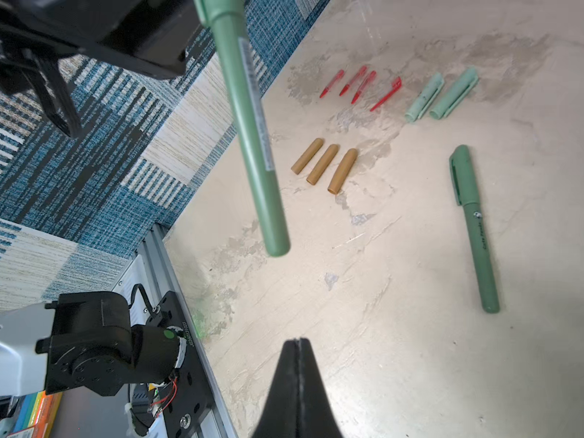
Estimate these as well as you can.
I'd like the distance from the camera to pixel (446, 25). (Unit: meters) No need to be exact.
0.31 meters
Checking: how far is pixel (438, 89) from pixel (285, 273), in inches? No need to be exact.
10 inches
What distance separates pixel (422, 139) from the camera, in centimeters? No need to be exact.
27 centimeters
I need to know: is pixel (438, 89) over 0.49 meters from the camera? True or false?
False
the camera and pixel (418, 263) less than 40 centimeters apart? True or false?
True
